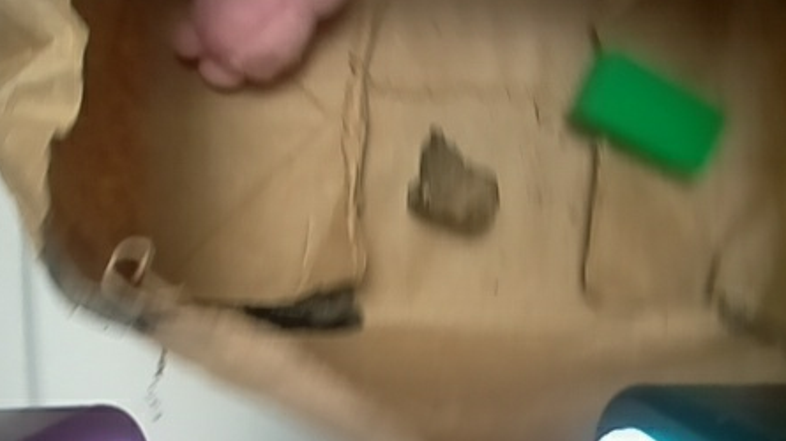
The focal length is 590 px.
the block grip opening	4 cm.
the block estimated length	7 cm.
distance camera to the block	26 cm.
